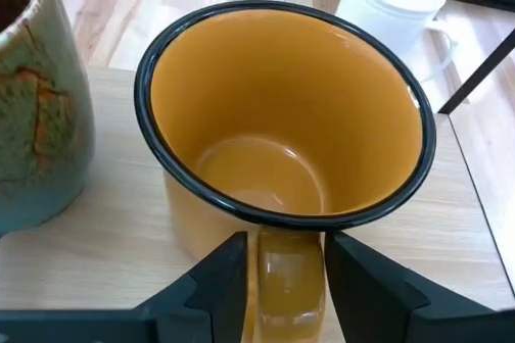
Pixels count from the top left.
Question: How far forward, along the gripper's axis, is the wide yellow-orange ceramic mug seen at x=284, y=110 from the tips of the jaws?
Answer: Approximately 3.6 in.

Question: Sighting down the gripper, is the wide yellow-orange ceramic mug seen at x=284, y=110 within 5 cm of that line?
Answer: Yes.

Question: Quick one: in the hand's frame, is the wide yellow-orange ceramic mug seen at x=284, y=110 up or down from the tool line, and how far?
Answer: Up 1.3 in.

